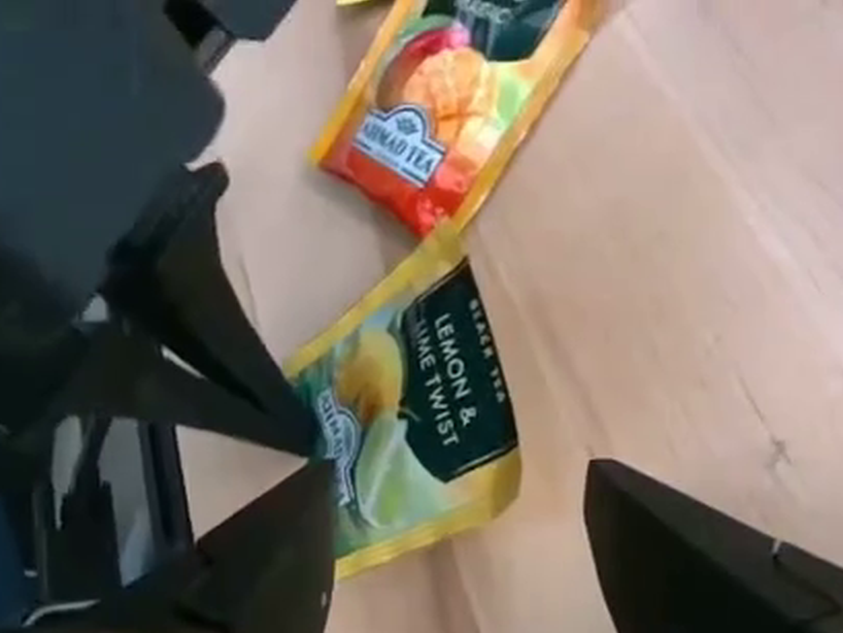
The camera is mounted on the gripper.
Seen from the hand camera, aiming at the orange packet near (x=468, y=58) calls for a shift up.
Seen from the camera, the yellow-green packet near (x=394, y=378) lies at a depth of 17.2 cm.
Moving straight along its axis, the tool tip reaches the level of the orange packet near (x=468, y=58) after 9.8 cm.
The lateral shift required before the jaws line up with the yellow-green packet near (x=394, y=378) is 1.5 cm left.
